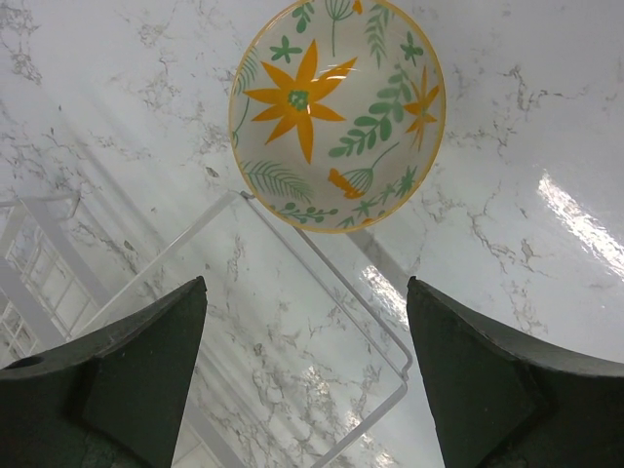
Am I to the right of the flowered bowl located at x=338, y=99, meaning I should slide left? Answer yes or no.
no
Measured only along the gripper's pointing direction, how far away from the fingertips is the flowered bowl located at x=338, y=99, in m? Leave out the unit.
0.136
